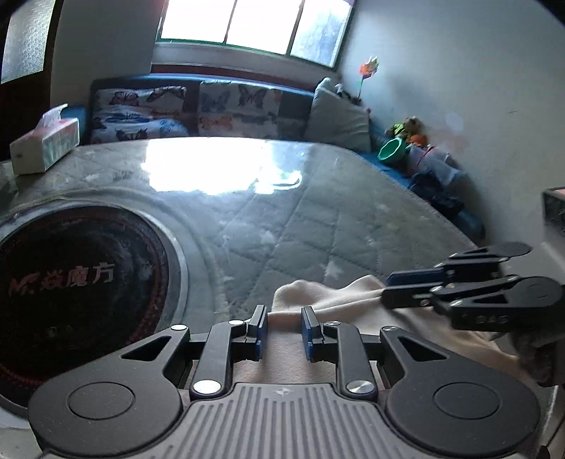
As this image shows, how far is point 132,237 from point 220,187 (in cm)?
14.5

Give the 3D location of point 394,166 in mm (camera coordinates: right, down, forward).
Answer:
(879, -641, 1881)

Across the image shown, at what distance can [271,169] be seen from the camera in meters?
0.425

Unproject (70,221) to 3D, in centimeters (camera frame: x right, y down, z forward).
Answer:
(-23.4, -2.9, 21.5)

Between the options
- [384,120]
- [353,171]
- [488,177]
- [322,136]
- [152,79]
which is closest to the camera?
[353,171]

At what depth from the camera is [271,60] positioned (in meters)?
2.200

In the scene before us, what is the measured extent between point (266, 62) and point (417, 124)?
1.606 m

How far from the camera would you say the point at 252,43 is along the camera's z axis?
2.108m

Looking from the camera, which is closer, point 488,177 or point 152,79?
point 152,79

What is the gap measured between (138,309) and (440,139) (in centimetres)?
234.3

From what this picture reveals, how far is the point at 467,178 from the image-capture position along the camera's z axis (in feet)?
5.357

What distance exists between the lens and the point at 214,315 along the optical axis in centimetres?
18.4

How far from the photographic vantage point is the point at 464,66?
1346 mm

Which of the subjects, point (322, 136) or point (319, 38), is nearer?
point (322, 136)

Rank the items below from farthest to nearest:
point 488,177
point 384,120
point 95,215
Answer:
point 384,120 → point 488,177 → point 95,215

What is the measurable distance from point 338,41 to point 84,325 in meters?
3.492

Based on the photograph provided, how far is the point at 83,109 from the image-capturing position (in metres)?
1.083

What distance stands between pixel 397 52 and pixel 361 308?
9.151 feet

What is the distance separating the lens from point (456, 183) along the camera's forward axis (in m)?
1.589

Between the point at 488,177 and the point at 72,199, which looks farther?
the point at 488,177

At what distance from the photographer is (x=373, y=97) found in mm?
2280

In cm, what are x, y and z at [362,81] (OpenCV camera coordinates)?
(82.9, -176.4, 228.3)
